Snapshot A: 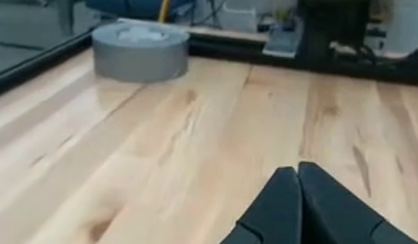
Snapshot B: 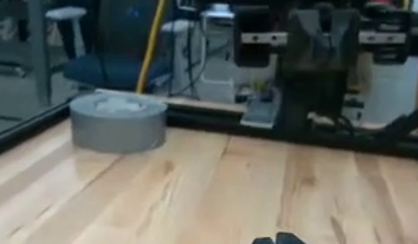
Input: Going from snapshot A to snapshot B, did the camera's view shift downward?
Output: no
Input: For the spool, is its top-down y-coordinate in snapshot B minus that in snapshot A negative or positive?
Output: positive
